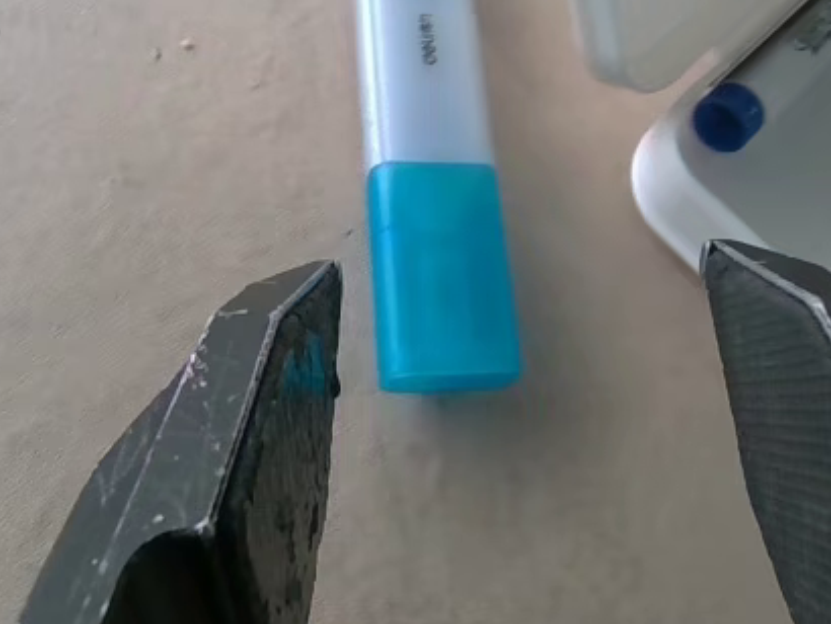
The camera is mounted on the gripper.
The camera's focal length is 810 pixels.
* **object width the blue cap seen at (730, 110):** 1.3 cm
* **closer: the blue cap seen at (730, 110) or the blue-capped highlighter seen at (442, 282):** the blue-capped highlighter
